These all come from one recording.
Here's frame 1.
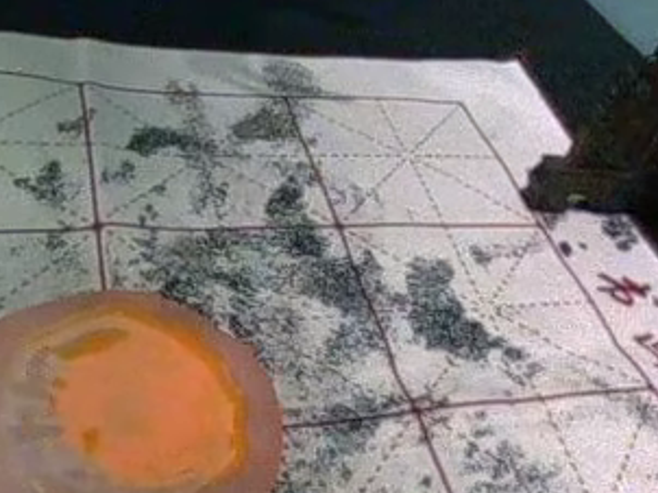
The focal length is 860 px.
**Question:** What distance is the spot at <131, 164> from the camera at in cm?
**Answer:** It's 36 cm away.

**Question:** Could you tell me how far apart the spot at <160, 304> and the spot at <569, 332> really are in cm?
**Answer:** The distance is about 16 cm.

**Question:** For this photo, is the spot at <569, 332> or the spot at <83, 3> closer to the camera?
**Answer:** The spot at <569, 332> is closer to the camera.

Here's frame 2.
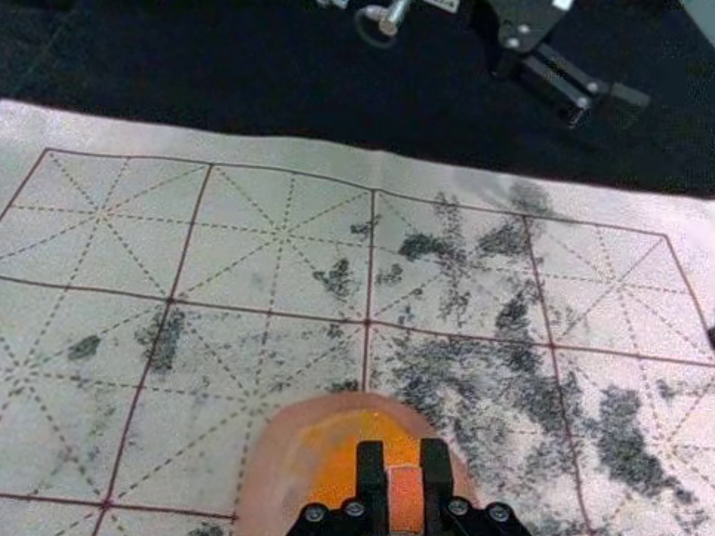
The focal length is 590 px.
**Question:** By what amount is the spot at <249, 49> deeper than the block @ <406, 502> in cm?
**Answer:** Approximately 30 cm.

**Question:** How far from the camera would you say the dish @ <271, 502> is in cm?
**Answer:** Around 23 cm.

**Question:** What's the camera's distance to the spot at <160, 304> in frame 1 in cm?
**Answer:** The spot at <160, 304> in frame 1 sits about 29 cm away.

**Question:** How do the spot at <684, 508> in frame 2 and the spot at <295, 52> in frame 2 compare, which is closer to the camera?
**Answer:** The spot at <684, 508> in frame 2 is nearer.

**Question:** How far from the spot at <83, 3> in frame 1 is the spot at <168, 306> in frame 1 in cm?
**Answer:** The distance is about 24 cm.

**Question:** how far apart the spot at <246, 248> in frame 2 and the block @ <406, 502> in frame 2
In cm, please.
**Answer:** Straight line: 20 cm.

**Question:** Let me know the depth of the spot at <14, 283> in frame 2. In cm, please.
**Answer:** The camera is 28 cm from the spot at <14, 283> in frame 2.

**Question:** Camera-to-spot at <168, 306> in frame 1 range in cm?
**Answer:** 29 cm from the camera.

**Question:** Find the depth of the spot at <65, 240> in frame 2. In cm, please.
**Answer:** 31 cm or so.

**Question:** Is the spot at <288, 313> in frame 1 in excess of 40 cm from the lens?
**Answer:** no

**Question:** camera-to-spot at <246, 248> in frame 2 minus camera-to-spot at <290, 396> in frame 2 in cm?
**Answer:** Just about 5 cm.

